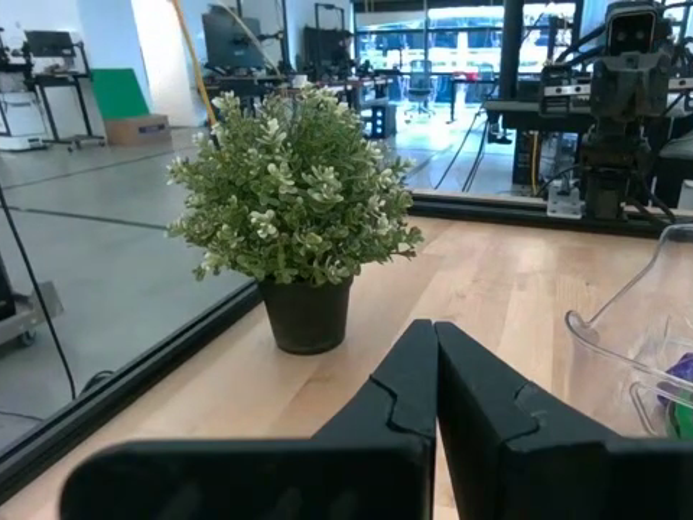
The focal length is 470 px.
How far is it from the point at x=485, y=249 over to the point at x=390, y=111?
Options: 7150 millimeters | 4446 millimeters

4446 millimeters

Looking at this photo, what's the depth of the point at x=189, y=327?
Options: 447 millimeters | 902 millimeters

447 millimeters

The point at x=485, y=249: less than 1000 millimeters from camera?
Options: Yes | No

Yes

What's the distance to the point at x=633, y=100 from the camera position?
Options: 450 millimeters | 215 millimeters

450 millimeters

How far is the point at x=464, y=107 from the point at x=51, y=370?
Options: 2426 millimeters | 4034 millimeters

4034 millimeters

need distance the point at x=633, y=100 to the point at x=189, y=327
Options: 2274 millimeters | 492 millimeters | 819 millimeters | 1365 millimeters

492 millimeters

Estimate depth: the point at x=387, y=172.
Options: 342 millimeters | 128 millimeters | 209 millimeters

342 millimeters

Check which of the point at x=464, y=107 and the point at x=51, y=370 is farther from the camera.
Options: the point at x=51, y=370 | the point at x=464, y=107

the point at x=464, y=107

